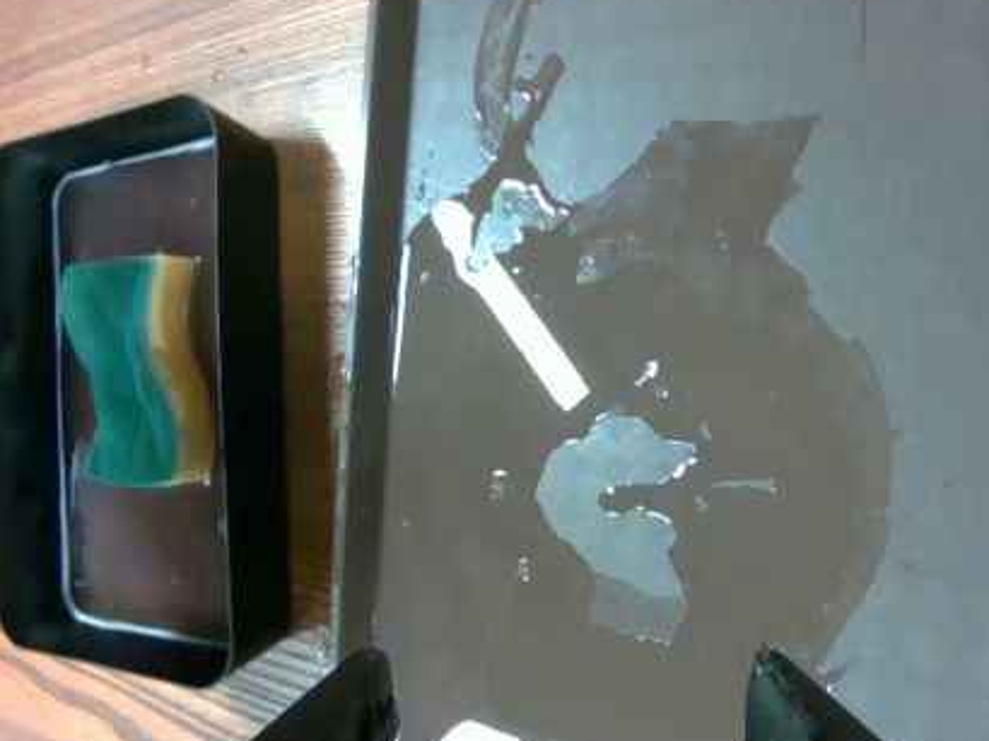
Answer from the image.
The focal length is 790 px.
- What is the remaining forward travel for the fingers to reach the sponge (centimetres)? Format: JSON
- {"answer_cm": 27.8}
- How much reach is still needed along the approach axis to get level with the black container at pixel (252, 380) (centimetres)? Format: JSON
- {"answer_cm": 25.9}
- Side of the sponge with respect to the end effector: left or right? Format: JSON
- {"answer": "left"}
- How far left or right should I steer the arm to line up with the black container (centimetres)? Format: JSON Positive means right.
- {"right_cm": -14.8}
